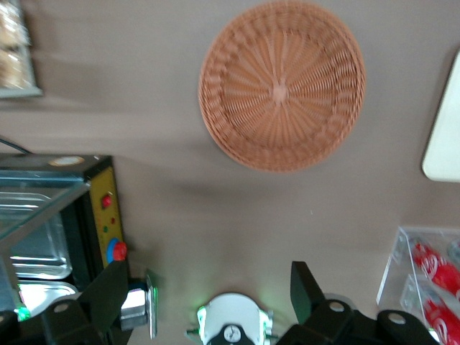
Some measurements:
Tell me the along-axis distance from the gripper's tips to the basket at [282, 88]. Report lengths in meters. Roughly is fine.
0.40 m

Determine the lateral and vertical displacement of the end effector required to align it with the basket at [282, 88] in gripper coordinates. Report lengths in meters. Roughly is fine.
right: 0.11 m, up: 0.16 m

